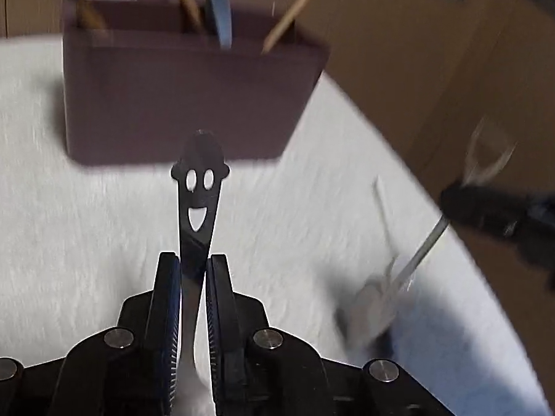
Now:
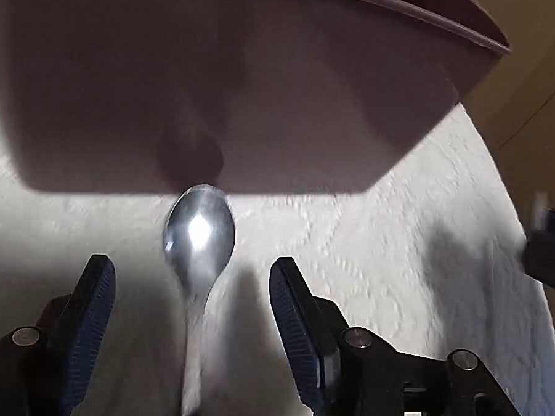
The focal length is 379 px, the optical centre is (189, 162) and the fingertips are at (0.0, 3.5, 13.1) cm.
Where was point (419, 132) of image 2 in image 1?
[290, 128]
